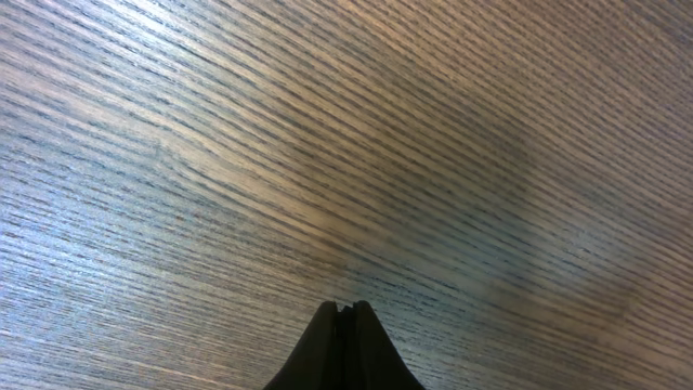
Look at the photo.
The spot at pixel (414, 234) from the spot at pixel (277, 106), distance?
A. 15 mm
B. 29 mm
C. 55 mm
C.
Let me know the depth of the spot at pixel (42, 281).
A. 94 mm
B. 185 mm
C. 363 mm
A.
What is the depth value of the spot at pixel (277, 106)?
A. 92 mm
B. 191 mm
A.
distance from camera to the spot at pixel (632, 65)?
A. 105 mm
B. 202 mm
A.
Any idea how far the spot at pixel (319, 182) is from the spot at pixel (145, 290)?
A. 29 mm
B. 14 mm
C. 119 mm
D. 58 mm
D.
